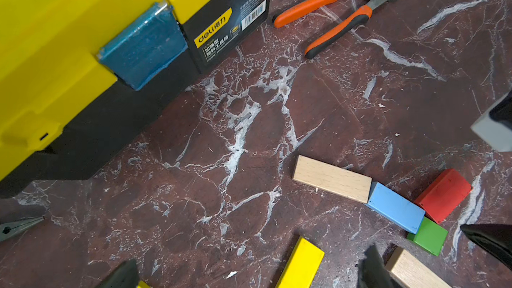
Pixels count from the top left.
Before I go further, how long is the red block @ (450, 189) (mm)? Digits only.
61
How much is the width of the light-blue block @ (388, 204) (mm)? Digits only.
30
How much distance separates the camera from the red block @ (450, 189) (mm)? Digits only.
282
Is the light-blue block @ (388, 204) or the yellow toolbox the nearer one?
yellow toolbox
